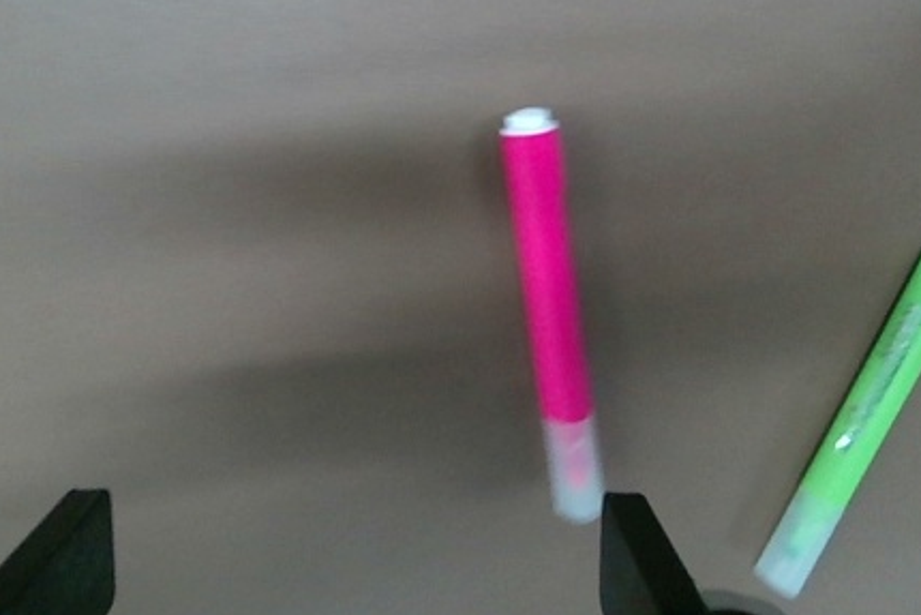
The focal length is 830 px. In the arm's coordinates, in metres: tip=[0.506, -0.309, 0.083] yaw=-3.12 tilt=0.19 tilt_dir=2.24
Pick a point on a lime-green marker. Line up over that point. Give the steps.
Lime-green marker: pixel (877, 401)
Spot straight below the gripper: (342, 333)
Error right in the image ≈ 0.172 m
Error up in the image ≈ -0.033 m
Image right, in the arm's axes = (cos(yaw), sin(yaw)) = (cos(-3.12), sin(-3.12)) = (-1.000, -0.022)
Image up, in the arm's axes = (-sin(yaw), cos(yaw)) = (0.022, -1.000)
Move = error right × image right + error up × image up = 0.172 × (-1.000, -0.022) + (-0.033) × (0.022, -1.000) = (-0.173, 0.029) m
New position = tip + move = (0.506, -0.309) + (-0.173, 0.029) = (0.333, -0.280) m
Distance to move = √((-0.173)² + 0.029²) = 0.175 m
Lined up already (within 0.02 m)? 0.175 ≥ 0.02, so no
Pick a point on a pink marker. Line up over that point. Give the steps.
Pink marker: pixel (547, 309)
Spot straight below the gripper: (342, 333)
Error right in the image ≈ 0.061 m
Error up in the image ≈ 0.008 m
Image right, in the arm's axes = (cos(yaw), sin(yaw)) = (cos(-3.12), sin(-3.12)) = (-1.000, -0.022)
Image up, in the arm's axes = (-sin(yaw), cos(yaw)) = (0.022, -1.000)
Move = error right × image right + error up × image up = 0.061 × (-1.000, -0.022) + 0.008 × (0.022, -1.000) = (-0.061, -0.009) m
New position = tip + move = (0.506, -0.309) + (-0.061, -0.009) = (0.445, -0.318) m
Distance to move = √((-0.061)² + (-0.009)²) = 0.062 m
Lined up already (within 0.02 m)? 0.062 ≥ 0.02, so no
